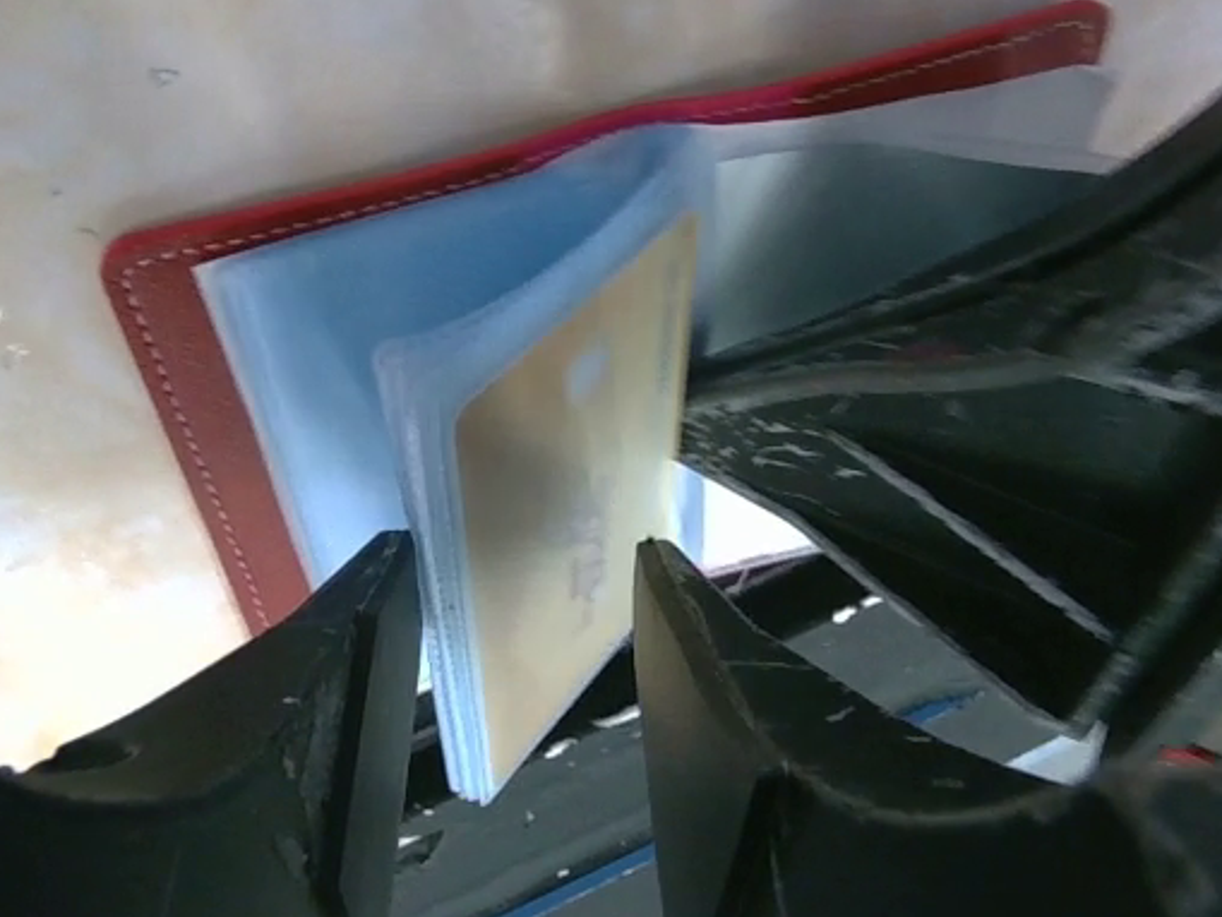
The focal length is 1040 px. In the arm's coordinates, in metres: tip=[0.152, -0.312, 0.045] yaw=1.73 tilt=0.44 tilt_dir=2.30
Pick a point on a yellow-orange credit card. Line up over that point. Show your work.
Yellow-orange credit card: pixel (570, 481)
Spot straight below the gripper: (521, 566)
Error right in the picture ≈ 0.010 m
Error up in the picture ≈ 0.010 m
Picture right, in the arm's axes = (cos(yaw), sin(yaw)) = (cos(1.73), sin(1.73)) = (-0.159, 0.987)
Picture up, in the arm's axes = (-sin(yaw), cos(yaw)) = (-0.987, -0.159)
Move = error right * picture right + error up * picture up = 0.010 * (-0.159, 0.987) + 0.010 * (-0.987, -0.159) = (-0.011, 0.008) m
Goal = tip + move = (0.152, -0.312) + (-0.011, 0.008) = (0.141, -0.304) m
Distance to move = sqrt((-0.011)^2 + 0.008^2) = 0.014 m
Lined up to begin with (within 0.02 m)? 0.014 < 0.02, so yes
